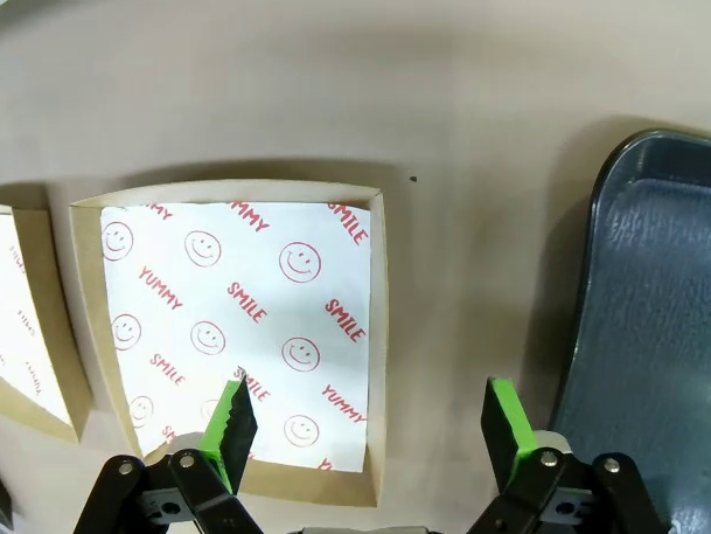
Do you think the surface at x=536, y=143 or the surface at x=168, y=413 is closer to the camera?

the surface at x=536, y=143

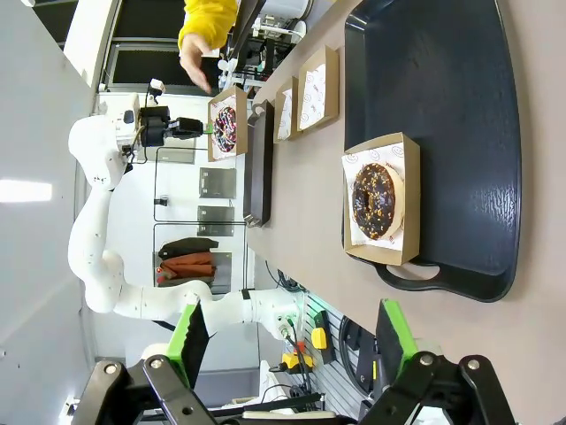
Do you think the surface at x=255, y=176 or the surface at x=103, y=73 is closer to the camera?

the surface at x=255, y=176

